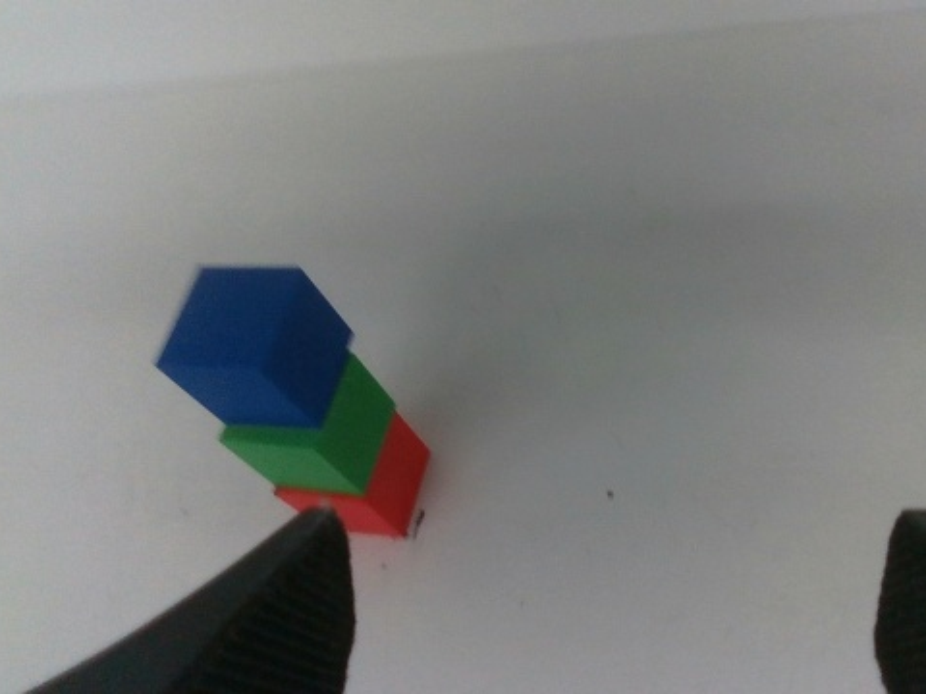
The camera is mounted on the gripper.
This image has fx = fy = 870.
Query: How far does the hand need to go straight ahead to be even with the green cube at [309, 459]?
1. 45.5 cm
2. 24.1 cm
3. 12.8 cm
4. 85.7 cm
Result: 2.
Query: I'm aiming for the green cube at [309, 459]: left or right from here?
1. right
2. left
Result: 2.
